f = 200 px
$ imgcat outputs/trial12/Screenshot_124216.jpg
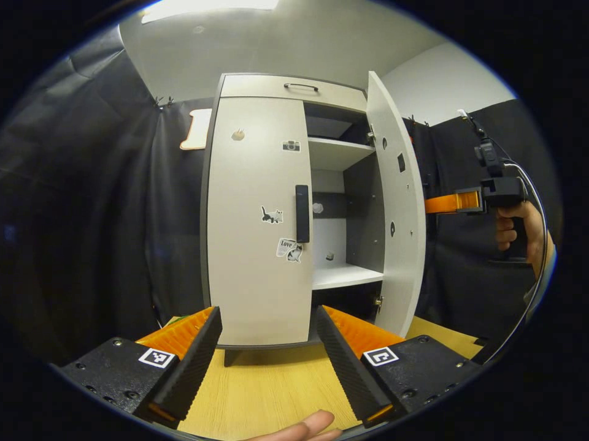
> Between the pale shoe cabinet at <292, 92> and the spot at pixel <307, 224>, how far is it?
46.0 cm
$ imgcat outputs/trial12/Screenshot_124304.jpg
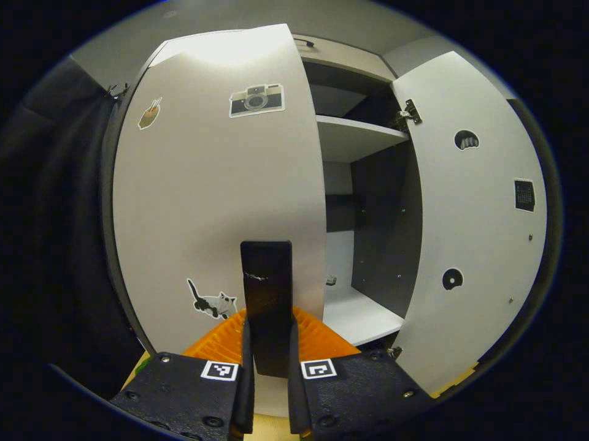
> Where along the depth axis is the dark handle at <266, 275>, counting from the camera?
10.3 cm
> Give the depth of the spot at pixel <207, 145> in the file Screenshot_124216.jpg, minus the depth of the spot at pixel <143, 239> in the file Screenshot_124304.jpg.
27.8 cm
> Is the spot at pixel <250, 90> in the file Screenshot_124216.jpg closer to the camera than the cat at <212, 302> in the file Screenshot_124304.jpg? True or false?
False
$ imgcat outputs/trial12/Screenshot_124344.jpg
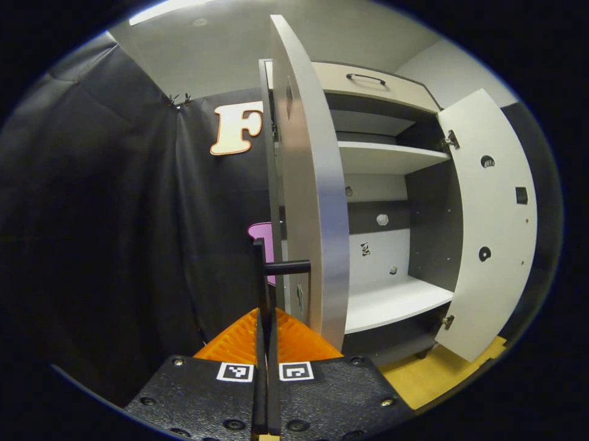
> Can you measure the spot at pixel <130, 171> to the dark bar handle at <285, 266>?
30.9 cm
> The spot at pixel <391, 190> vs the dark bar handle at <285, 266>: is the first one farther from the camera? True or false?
True
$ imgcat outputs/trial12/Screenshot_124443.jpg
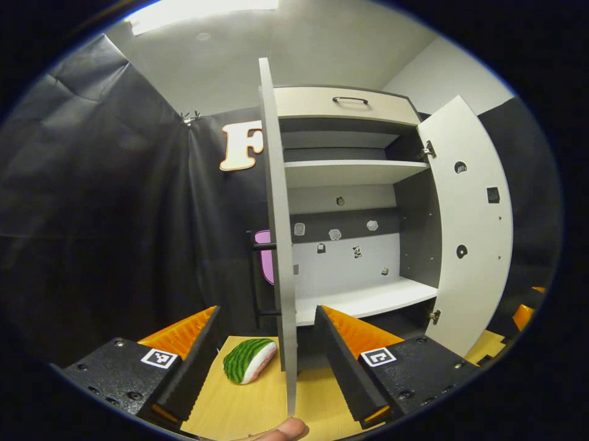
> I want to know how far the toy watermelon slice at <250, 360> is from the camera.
22.1 cm
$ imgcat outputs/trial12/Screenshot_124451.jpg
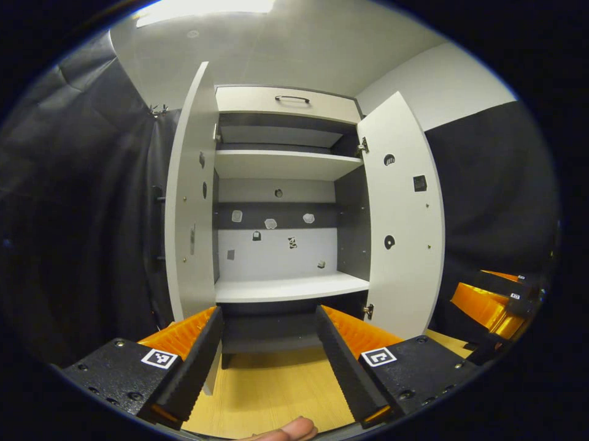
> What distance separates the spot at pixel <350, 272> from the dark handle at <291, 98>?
36.0 cm
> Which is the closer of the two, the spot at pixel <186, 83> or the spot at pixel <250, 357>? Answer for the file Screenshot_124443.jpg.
The spot at pixel <250, 357>
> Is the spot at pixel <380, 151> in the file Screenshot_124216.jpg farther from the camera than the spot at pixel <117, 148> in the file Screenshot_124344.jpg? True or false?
True
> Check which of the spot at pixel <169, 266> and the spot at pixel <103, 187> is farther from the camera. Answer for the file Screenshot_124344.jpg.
The spot at pixel <169, 266>
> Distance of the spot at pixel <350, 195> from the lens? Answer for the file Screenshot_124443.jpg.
36.7 cm
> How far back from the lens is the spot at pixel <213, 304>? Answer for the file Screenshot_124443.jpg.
40.2 cm
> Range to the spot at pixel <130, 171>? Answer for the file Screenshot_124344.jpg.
22.6 cm
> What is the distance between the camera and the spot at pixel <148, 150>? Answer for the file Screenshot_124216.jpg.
68.2 cm
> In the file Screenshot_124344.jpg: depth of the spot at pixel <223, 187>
36.4 cm
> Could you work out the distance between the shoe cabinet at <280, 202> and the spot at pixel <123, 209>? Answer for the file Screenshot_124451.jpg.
34.7 cm
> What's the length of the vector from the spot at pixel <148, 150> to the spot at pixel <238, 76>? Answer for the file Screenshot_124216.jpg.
58.6 cm
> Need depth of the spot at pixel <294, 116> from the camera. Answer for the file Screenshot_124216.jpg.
47.0 cm
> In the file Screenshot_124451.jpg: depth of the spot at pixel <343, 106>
28.5 cm
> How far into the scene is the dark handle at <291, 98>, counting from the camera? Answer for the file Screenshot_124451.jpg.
26.4 cm
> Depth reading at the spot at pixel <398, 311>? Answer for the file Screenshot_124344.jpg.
19.8 cm
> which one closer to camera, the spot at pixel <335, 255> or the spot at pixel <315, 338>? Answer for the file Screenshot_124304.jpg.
The spot at pixel <315, 338>
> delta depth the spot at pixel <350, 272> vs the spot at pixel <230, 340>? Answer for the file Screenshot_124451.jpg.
9.2 cm
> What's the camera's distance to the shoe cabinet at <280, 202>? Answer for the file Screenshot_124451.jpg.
38.9 cm
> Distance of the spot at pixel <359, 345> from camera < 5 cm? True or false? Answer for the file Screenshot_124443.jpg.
False
